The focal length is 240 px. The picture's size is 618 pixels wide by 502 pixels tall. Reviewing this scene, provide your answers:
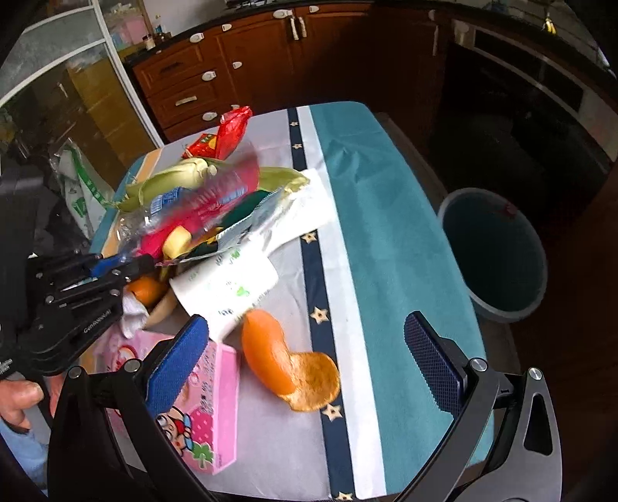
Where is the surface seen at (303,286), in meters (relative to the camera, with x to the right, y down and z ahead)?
(-0.002, 0.037, 0.231)

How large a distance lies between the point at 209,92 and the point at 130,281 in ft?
3.82

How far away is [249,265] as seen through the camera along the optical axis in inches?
7.57

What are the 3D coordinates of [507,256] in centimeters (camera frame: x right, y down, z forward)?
(39.9, 1.7, 34.3)

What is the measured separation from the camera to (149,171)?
417 mm

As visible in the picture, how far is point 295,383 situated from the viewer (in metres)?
0.17

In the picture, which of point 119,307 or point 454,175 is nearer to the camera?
point 119,307

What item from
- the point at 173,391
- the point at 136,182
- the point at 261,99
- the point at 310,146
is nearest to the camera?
the point at 173,391

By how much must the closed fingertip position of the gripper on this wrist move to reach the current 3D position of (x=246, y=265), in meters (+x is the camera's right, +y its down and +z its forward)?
(-0.050, -0.023, 0.062)

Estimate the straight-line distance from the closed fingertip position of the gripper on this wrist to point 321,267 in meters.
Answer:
0.11

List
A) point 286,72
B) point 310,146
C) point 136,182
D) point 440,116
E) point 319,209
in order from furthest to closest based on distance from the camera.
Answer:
point 286,72, point 440,116, point 136,182, point 310,146, point 319,209

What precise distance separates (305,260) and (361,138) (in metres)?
0.24

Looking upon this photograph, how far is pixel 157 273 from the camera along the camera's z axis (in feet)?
0.78

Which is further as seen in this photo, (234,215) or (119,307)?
(234,215)

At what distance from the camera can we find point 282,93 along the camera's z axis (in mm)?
1010

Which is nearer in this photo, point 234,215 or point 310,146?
point 234,215

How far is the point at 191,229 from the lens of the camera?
0.19m

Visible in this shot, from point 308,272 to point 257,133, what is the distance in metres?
0.31

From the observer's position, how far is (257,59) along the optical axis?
2.722 ft

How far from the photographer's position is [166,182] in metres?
0.28

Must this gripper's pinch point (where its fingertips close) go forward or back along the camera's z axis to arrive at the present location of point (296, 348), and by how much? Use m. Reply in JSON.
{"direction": "forward", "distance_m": 0.069}

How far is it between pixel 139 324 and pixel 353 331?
200mm

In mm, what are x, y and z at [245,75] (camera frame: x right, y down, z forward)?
(-290, -829, 892)

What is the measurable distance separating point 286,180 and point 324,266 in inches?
4.85

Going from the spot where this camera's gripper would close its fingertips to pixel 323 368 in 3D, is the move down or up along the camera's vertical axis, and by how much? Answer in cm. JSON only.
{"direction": "down", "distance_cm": 5.8}

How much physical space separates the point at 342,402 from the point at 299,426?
0.04 meters

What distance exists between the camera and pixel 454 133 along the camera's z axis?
2.024 feet
